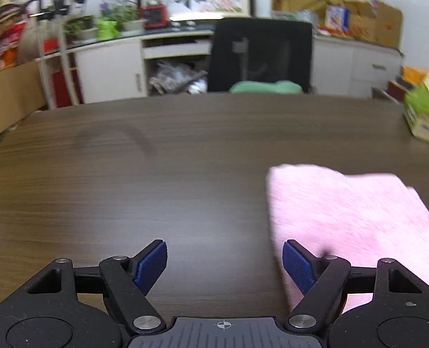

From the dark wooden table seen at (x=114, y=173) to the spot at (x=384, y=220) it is 29.0 centimetres.
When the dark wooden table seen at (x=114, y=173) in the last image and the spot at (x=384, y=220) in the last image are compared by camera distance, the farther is the dark wooden table seen at (x=114, y=173) in the last image.
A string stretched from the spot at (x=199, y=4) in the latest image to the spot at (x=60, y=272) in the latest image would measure 195.6 centimetres.
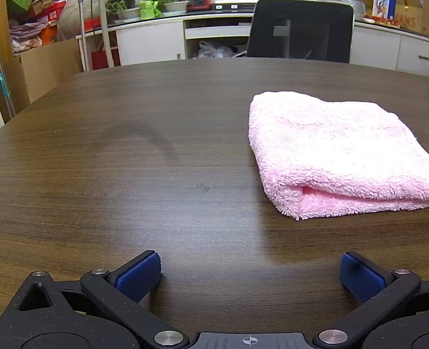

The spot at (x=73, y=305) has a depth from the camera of 8.7 centimetres.
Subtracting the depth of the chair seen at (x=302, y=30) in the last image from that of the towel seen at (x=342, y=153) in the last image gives -80.0 centimetres.
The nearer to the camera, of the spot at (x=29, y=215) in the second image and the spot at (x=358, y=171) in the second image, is the spot at (x=358, y=171) in the second image.
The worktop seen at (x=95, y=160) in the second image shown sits 25.6 centimetres from the camera.
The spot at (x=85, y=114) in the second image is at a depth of 36.5 centimetres.
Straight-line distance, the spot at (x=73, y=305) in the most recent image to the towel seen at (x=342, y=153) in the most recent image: 19.3 centimetres.
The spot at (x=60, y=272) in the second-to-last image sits 8.5 centimetres from the camera.
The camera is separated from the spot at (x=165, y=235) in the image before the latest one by 21.8 centimetres.
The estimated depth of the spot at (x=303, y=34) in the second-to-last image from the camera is 87.8 centimetres.
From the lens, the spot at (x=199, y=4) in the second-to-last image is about 159.3 centimetres away.
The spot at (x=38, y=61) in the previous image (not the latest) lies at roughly 125.7 centimetres from the camera.
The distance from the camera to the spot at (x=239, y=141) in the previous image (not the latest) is 35.0 centimetres.
